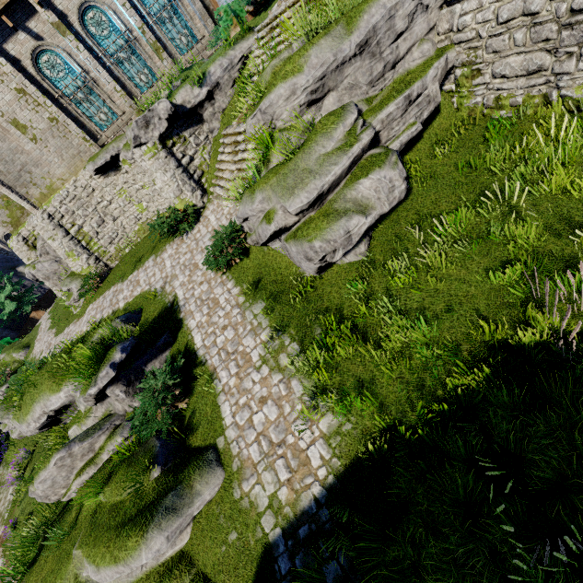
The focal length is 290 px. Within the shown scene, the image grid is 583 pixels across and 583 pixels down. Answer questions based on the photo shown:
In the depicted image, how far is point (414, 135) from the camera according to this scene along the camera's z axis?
25.6 feet

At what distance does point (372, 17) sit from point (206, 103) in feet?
30.9

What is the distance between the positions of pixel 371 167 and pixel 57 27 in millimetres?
17072

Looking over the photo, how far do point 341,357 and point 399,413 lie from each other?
153 centimetres

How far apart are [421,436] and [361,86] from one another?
8058mm

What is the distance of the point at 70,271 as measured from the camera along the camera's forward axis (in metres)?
18.7

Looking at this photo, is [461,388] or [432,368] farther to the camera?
[432,368]

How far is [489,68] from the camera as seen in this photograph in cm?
723

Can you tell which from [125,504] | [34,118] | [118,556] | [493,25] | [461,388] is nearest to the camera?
[461,388]

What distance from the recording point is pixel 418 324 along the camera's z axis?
5.67 m

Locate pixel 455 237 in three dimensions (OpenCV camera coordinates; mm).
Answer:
(3549, -1174, 6373)

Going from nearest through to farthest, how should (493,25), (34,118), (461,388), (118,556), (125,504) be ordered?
(461,388) → (118,556) → (125,504) → (493,25) → (34,118)

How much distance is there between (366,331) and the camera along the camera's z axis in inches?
248

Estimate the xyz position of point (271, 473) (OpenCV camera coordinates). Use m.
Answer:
(-0.37, 3.37, 5.43)

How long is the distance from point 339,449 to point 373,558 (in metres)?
1.48

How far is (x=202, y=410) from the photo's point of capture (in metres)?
7.18

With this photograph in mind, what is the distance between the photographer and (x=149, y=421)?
7.43m

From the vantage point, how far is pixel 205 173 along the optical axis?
14.5 m

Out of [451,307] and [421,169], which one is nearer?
[451,307]

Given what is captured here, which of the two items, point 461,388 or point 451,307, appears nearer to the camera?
point 461,388

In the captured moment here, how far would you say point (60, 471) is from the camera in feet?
25.0

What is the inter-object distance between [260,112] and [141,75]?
12.7 metres

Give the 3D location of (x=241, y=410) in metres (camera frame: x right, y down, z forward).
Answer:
(-1.11, 2.65, 6.57)
